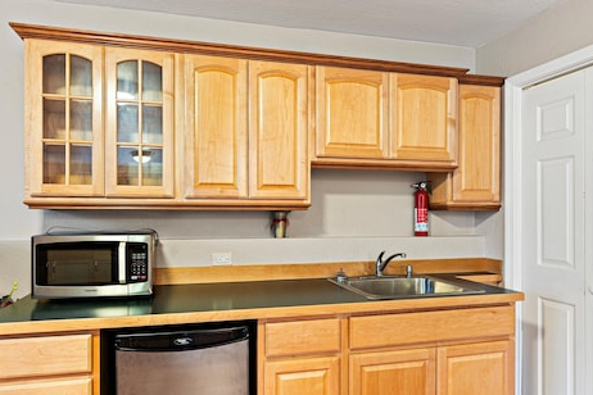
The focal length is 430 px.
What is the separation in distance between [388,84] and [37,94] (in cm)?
182

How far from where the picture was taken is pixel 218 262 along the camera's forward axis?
242 cm

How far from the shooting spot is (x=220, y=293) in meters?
2.12

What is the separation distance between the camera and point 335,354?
6.21 feet

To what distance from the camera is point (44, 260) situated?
184 cm

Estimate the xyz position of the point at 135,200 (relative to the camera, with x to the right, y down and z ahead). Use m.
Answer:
(-0.80, 0.02, 2.07)

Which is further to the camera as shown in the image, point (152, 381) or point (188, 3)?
point (188, 3)

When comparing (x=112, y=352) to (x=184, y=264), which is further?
(x=184, y=264)

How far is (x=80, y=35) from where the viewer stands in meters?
1.99

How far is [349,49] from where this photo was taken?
9.15 ft

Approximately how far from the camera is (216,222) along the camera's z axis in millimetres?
2499

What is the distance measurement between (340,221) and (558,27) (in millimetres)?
1601

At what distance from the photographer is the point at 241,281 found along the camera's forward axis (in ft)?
8.00

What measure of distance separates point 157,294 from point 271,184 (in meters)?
0.82

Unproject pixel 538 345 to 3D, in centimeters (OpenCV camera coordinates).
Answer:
(141, 87, 256)

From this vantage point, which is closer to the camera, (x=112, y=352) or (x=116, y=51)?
(x=112, y=352)

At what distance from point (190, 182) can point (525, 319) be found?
2.16 metres

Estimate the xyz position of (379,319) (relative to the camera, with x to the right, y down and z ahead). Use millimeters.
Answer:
(373, 561, 1951)

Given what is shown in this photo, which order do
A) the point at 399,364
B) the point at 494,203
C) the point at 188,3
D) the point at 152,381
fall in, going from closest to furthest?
1. the point at 152,381
2. the point at 399,364
3. the point at 188,3
4. the point at 494,203

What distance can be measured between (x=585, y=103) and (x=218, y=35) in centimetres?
202

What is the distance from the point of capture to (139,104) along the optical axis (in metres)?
2.09

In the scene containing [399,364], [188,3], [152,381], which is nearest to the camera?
[152,381]

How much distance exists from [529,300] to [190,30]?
102 inches
